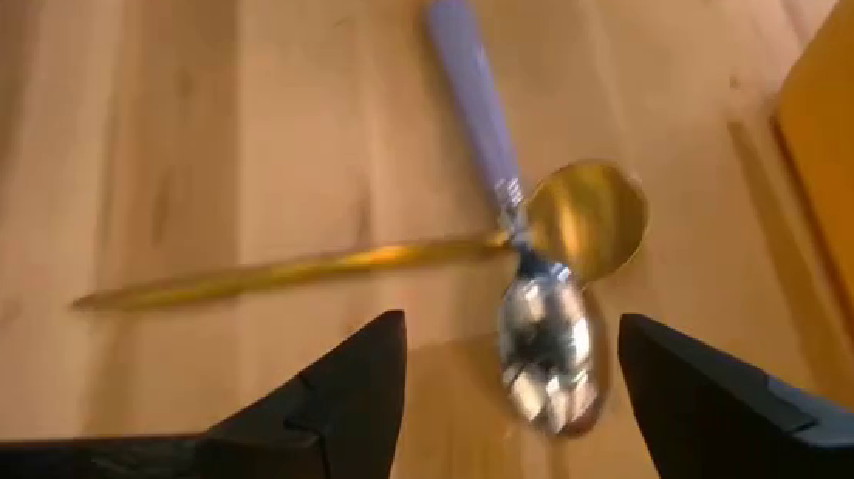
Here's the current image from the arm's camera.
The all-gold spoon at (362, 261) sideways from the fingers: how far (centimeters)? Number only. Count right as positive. -4.8
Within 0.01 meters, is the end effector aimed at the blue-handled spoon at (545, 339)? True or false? False
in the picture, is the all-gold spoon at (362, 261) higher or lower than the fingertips Higher
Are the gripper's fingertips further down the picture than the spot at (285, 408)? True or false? False
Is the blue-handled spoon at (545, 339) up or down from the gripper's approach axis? down
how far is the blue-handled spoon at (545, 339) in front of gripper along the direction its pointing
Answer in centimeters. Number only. 3.0
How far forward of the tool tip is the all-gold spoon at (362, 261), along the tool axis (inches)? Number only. 2.2
